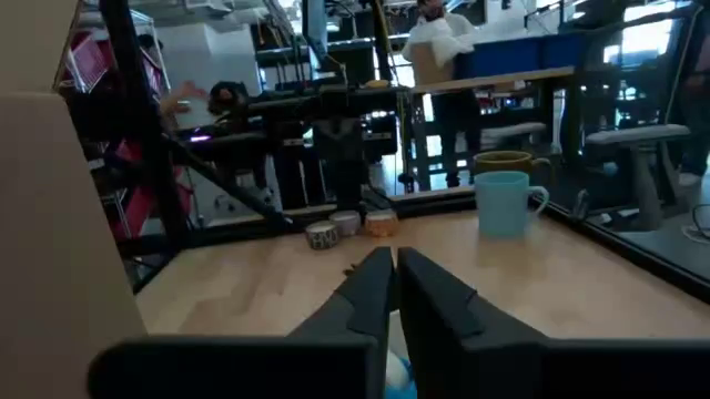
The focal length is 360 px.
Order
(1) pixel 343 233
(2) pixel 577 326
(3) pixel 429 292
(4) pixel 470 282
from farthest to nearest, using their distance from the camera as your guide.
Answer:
(1) pixel 343 233 > (4) pixel 470 282 > (2) pixel 577 326 > (3) pixel 429 292

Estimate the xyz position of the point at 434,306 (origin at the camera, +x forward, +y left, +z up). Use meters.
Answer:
(0.070, -0.015, -0.020)

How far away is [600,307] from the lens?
40.1 centimetres

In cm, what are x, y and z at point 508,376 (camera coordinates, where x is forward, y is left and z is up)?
(4.4, -1.9, -2.2)

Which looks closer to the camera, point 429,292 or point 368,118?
point 429,292

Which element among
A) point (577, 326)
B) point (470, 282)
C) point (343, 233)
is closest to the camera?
point (577, 326)

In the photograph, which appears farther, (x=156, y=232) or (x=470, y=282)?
(x=156, y=232)

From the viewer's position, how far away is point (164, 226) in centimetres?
74.5

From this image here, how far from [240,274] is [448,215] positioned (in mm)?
416

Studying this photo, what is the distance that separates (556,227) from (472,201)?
0.184 metres

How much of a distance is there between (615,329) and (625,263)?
0.548 feet

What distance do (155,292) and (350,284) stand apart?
22.50 inches

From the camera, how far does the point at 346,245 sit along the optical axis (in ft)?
2.117

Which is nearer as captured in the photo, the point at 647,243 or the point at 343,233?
the point at 647,243

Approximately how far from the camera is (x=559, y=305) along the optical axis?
0.413 metres

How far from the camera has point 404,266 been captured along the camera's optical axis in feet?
0.300

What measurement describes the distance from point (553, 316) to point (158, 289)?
1.801 feet

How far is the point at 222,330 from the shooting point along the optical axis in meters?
0.436

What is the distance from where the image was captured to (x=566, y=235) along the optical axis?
58.8 cm

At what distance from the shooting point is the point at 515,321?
6.4cm

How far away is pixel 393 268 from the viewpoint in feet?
0.297

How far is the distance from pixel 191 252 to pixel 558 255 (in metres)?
0.642

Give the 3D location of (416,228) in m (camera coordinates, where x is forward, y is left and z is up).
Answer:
(0.688, -0.115, -0.053)

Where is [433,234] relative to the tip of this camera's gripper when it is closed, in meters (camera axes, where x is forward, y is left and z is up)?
(0.546, -0.129, -0.042)

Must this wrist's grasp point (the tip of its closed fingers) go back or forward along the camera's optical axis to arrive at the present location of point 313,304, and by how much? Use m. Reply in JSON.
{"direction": "forward", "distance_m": 0.361}

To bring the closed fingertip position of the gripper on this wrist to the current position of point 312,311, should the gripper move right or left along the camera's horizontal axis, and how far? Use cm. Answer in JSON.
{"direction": "left", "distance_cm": 6.6}

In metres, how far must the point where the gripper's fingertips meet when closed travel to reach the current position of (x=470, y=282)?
0.409
